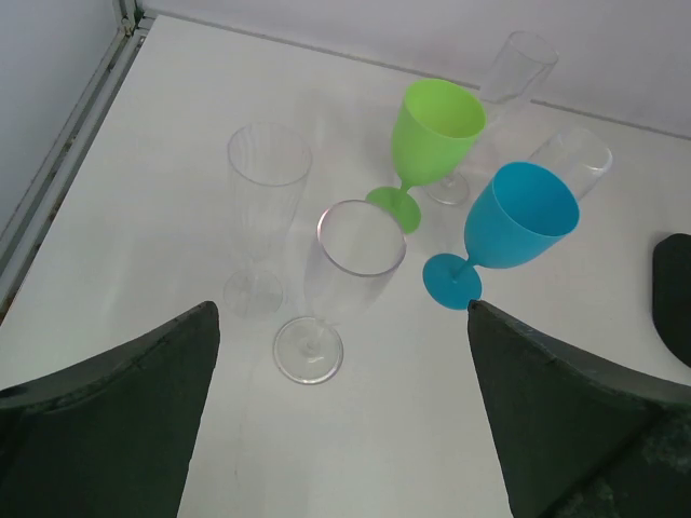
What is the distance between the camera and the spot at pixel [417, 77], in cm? 69.9
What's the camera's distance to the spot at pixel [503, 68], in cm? 41.5
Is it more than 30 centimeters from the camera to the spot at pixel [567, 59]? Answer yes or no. Yes
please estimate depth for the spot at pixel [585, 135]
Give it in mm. 412
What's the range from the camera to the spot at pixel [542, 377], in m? 0.093
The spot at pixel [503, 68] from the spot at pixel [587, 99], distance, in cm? 47.0
